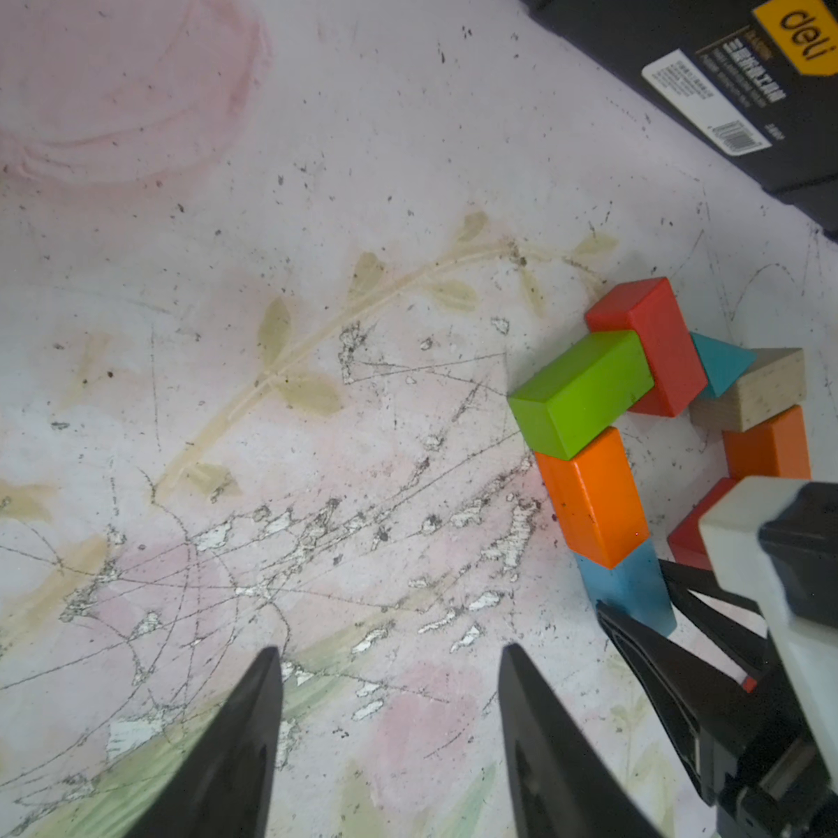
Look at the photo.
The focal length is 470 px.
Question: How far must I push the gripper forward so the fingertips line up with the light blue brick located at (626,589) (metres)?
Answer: 0.109 metres

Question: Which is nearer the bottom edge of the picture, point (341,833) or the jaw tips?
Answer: Point (341,833)

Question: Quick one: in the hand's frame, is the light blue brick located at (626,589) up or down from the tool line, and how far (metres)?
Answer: Down 0.092 metres

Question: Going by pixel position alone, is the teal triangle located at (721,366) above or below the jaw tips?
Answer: Above

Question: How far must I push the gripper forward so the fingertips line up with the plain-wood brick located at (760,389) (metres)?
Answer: 0.173 metres

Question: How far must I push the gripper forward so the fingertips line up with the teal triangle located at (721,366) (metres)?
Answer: 0.165 metres

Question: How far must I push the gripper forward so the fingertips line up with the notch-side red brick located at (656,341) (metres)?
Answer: 0.152 metres

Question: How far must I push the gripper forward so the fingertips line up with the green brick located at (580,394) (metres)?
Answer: 0.129 metres

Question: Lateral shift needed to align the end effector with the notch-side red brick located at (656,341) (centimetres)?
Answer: Right 12.7 centimetres

